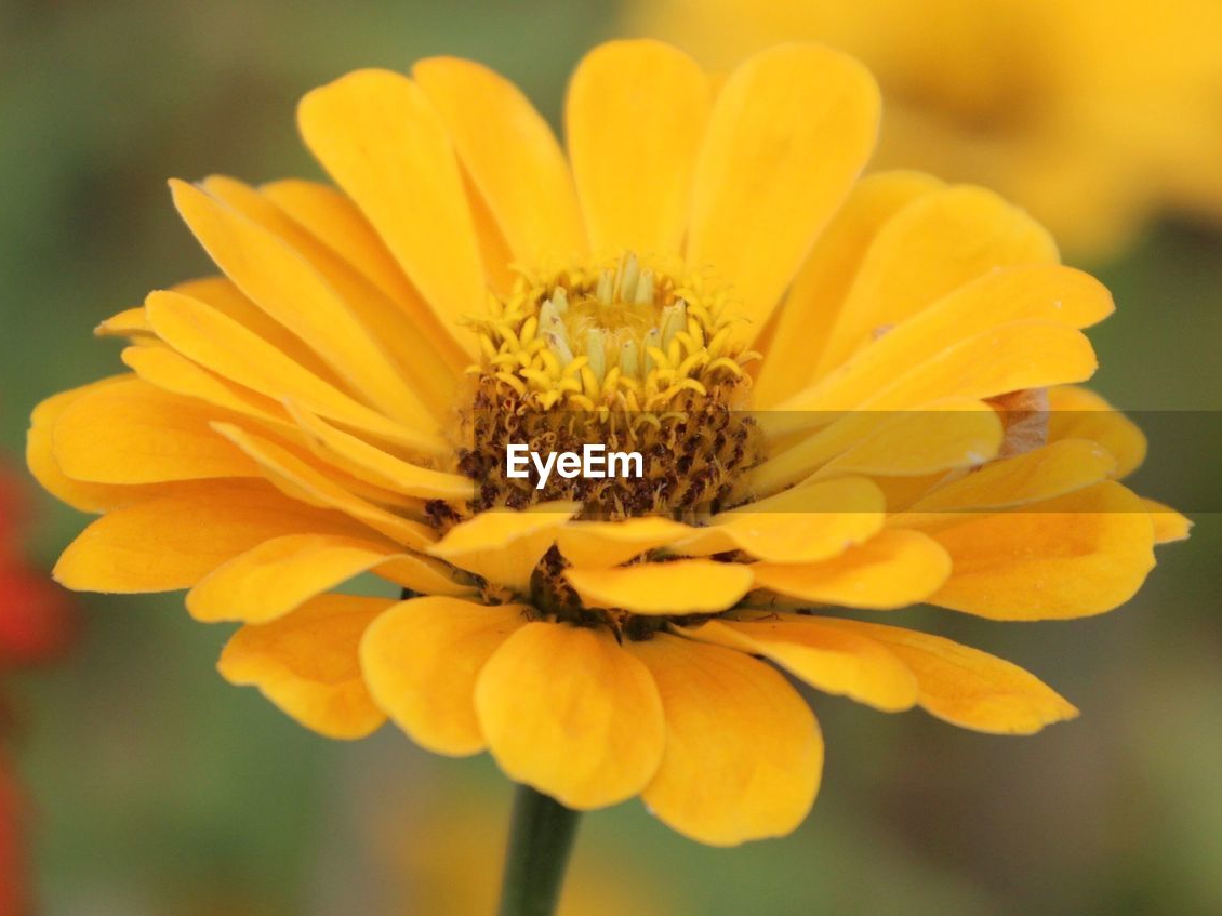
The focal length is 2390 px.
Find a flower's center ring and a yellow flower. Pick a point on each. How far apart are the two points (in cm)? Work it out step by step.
Flower's center ring: pixel (615, 389), depth ≈ 15.9 cm
Yellow flower: pixel (651, 366), depth ≈ 16.2 cm
Gap across the image ≈ 0.3 cm
Depth gap = 16.2 − 15.9 = 0.3 cm
Total distance = √(gap across the image² + depth gap²) = √(0.3² + 0.3²) = 0.4 cm
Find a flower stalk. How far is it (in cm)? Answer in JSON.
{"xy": [536, 857], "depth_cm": 15.3}
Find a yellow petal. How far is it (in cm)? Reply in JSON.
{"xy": [968, 323], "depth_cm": 16.0}
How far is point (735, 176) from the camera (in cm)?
17.5
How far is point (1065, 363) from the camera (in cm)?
14.6
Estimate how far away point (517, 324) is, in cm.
16.5
